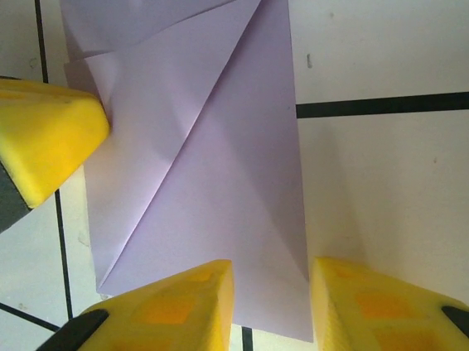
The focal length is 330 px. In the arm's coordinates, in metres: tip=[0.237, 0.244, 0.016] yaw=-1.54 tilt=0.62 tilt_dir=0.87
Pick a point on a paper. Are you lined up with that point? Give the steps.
Paper: pixel (194, 183)
Where the gripper would land if lowered straight down: (282, 267)
Error right in the picture ≈ -0.032 m
Error up in the picture ≈ 0.024 m
Picture right, in the arm's axes = (cos(yaw), sin(yaw)) = (cos(-1.54), sin(-1.54)) = (0.031, -1.000)
Picture up, in the arm's axes = (-sin(yaw), cos(yaw)) = (1.000, 0.031)
Move = error right · picture right + error up · picture up = -0.032 · (0.031, -1.000) + 0.024 · (1.000, 0.031) = (0.023, 0.033) m
Target = tip + move = (0.237, 0.244) + (0.023, 0.033) = (0.260, 0.277) m
Distance to move = √(0.023² + 0.033²) = 0.040 m
Lined up (within 0.02 m)? 0.040 ≥ 0.02, so no
